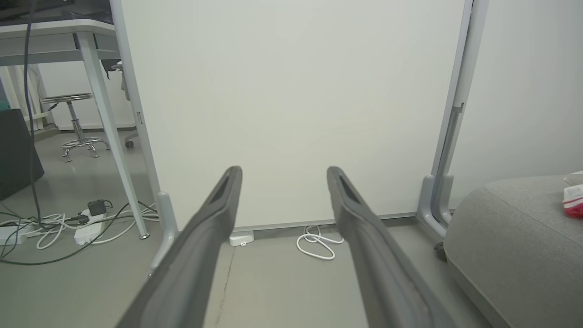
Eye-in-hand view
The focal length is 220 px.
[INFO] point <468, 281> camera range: 54.8 cm
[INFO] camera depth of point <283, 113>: 69.6 cm
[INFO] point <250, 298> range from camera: 64.1 cm
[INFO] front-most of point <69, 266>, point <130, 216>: Point <69, 266>
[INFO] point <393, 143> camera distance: 77.1 cm
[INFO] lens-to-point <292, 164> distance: 75.9 cm
